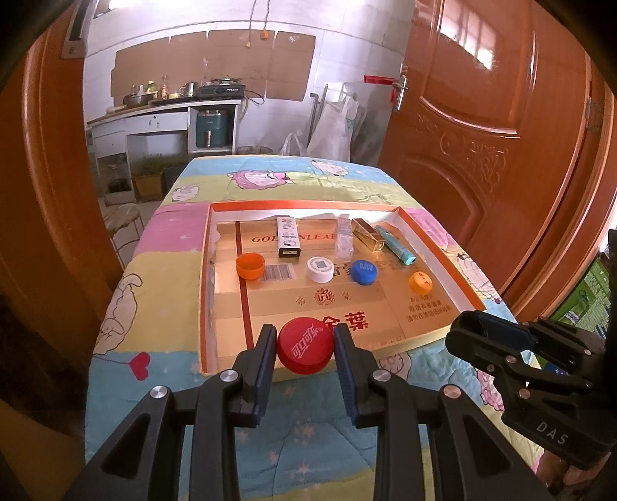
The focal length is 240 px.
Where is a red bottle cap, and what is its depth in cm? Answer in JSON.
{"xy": [305, 350], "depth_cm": 11.1}
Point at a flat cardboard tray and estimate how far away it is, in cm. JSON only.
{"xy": [433, 249], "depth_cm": 30.3}
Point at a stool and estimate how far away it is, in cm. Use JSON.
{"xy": [123, 224], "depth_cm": 87.5}
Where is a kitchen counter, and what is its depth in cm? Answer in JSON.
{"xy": [162, 116], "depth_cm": 108.2}
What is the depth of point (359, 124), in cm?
141.0
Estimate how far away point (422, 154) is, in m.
0.747
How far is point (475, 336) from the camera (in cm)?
11.3
